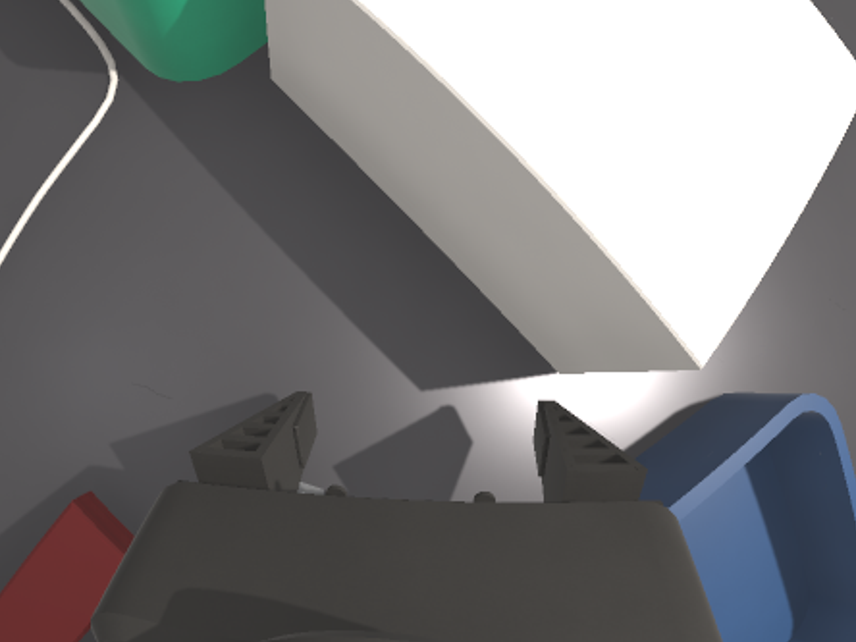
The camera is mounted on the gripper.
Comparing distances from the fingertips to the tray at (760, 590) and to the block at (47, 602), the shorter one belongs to the block.
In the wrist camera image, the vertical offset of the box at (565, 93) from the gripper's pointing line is 10 cm up.
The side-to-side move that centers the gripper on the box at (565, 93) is 4 cm to the right.
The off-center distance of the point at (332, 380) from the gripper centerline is 3 cm to the left.
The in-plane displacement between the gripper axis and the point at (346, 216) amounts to 3 cm to the left and 5 cm up.
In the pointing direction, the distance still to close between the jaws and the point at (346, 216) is 5 cm.
